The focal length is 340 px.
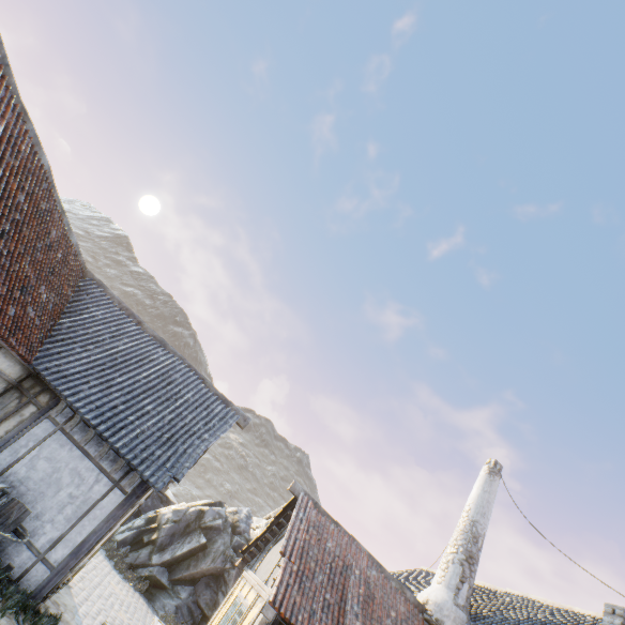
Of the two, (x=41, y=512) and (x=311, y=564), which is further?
(x=311, y=564)

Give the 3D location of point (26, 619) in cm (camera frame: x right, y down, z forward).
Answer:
(-536, 574, 628)

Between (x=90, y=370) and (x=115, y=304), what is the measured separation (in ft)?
11.0

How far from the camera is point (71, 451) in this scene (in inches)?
321

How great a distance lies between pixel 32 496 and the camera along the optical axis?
297 inches

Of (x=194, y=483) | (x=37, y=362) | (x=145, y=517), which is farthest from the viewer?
(x=194, y=483)

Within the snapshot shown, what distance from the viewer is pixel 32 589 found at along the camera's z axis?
691 centimetres

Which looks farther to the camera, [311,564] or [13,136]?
[311,564]

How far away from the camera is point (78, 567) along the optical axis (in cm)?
823

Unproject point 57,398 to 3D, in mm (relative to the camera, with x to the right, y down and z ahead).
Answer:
(-6442, 2177, 8499)

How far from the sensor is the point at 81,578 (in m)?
10.1

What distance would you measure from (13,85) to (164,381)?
7617mm

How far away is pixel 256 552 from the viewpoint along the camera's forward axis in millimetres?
11947

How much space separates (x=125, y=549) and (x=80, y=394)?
37.9 feet

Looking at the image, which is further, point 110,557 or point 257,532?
point 257,532

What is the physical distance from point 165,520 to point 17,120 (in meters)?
17.0

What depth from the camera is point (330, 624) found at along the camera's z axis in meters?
8.71

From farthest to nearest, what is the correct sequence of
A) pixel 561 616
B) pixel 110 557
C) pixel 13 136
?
pixel 110 557 → pixel 561 616 → pixel 13 136

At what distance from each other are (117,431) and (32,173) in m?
6.17

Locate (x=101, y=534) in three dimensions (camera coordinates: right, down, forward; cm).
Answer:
(-480, 504, 766)

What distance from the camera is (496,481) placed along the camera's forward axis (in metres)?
14.3

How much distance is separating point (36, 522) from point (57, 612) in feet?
7.01

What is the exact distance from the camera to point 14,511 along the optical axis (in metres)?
6.82
